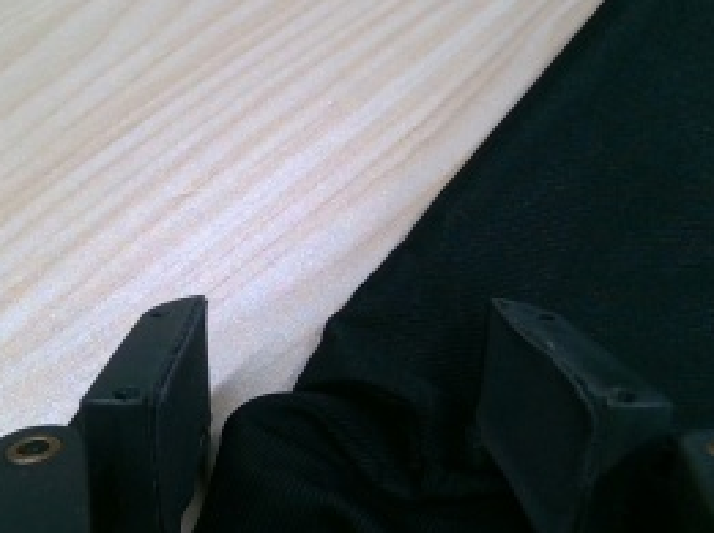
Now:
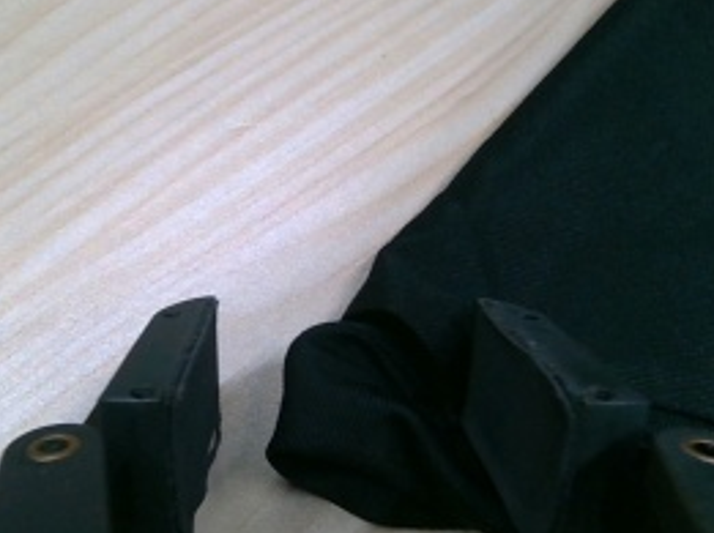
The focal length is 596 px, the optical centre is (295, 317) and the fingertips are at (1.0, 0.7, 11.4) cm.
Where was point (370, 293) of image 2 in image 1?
[324, 364]
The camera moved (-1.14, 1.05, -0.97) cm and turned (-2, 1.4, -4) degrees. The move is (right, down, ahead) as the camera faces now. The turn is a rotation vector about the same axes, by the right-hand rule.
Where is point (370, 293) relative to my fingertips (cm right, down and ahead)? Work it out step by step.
In image 1: (324, 364)
Lens distortion: small
Without the rotation = (324, 364) rotated by (2, -1.4, 4) degrees = (307, 344)
Parallax in x = 307 - 370 = -63 px
Pixels from centre = 307 - 295 = 12 px
Depth = (focal length * move right - pixels from centre * move ahead) / parallax = (596 * (-1.14) - 12 * (-0.97)) / (-63) = (-679.44 - (-11.64)) / (-63) = -667.8 / (-63) = 10.6 cm
Right of the camera = (x - centre x) * depth / focal length = (370 - 295) * 10.6 / 596 = 1.3 cm
Down from the camera = (y - centre y) * depth / focal length = (293 - 317) * 10.6 / 596 = -0.4 cm
Offset = (right, down, depth) - fingertips = (1.3, -0.4, 10.6) - (1.0, 0.7, 11.4) = (0.3, -1.1, -0.8) cm
Between the fingers? maybe
